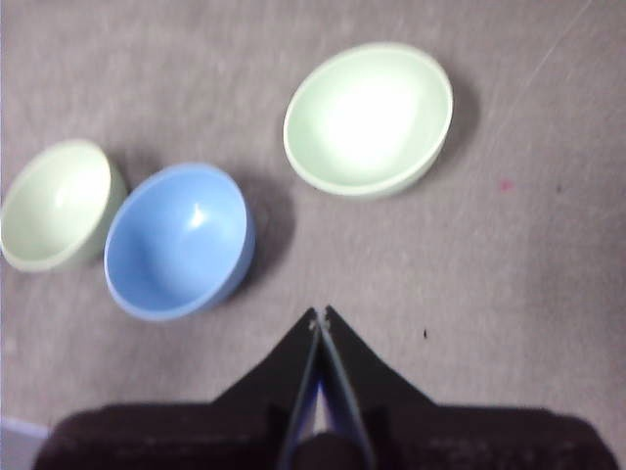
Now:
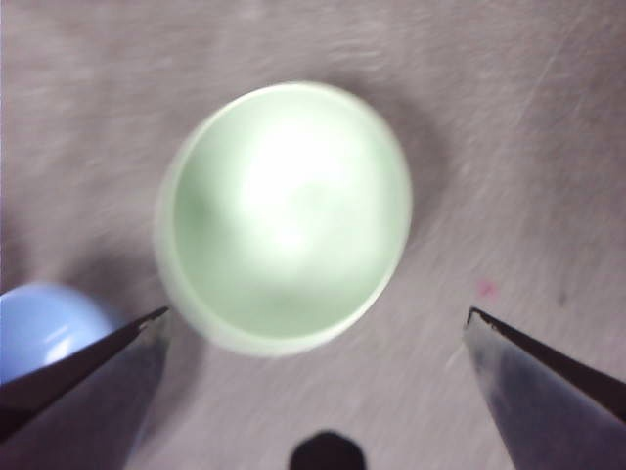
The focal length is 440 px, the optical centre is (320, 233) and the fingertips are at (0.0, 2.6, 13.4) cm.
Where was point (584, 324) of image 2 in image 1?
[574, 204]
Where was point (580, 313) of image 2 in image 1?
[571, 197]
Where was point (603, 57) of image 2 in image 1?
[585, 48]
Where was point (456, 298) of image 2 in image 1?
[483, 191]
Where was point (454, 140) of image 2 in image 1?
[484, 95]
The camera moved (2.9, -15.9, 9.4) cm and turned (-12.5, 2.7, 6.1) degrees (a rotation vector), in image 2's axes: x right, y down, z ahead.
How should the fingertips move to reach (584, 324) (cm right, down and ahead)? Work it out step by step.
In image 1: (574, 204)
Lens distortion: small
With the camera's turn undone = (574, 204) rotated by (12.5, -2.7, -6.1) degrees = (548, 80)
Parallax in y = 80 - 324 = -244 px
Pixels from centre = 80 - 233 = -153 px
Depth = (focal length · move down - pixels from centre · move ahead) / parallax = (440 · (-15.9) - (-153) · 9.4) / (-244) = (-6996 - (-1438.2)) / (-244) = -5557.8 / (-244) = 22.8 cm
Right of the camera = (x - centre x) · depth / focal length = (584 - 320) · 22.8 / 440 = 13.7 cm
Down from the camera = (y - centre y) · depth / focal length = (324 - 233) · 22.8 / 440 = 4.7 cm
Offset = (right, down, depth) - fingertips = (13.7, 4.7, 22.8) - (0.0, 2.6, 13.4) = (13.7, 2.1, 9.4) cm
If I closed now, would that point be between the fingertips? no
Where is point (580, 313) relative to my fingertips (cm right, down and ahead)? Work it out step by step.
In image 1: (571, 197)
Lens distortion: small
With the camera's turn undone = (571, 197) rotated by (12.5, -2.7, -6.1) degrees = (545, 73)
Parallax in y = 73 - 313 = -240 px
Pixels from centre = 73 - 233 = -160 px
Depth = (focal length · move down - pixels from centre · move ahead) / parallax = (440 · (-15.9) - (-160) · 9.4) / (-240) = (-6996 - (-1504)) / (-240) = -5492 / (-240) = 22.9 cm
Right of the camera = (x - centre x) · depth / focal length = (580 - 320) · 22.9 / 440 = 13.5 cm
Down from the camera = (y - centre y) · depth / focal length = (313 - 233) · 22.9 / 440 = 4.2 cm
Offset = (right, down, depth) - fingertips = (13.5, 4.2, 22.9) - (0.0, 2.6, 13.4) = (13.5, 1.6, 9.5) cm
If I closed now, would that point be between the fingertips? no
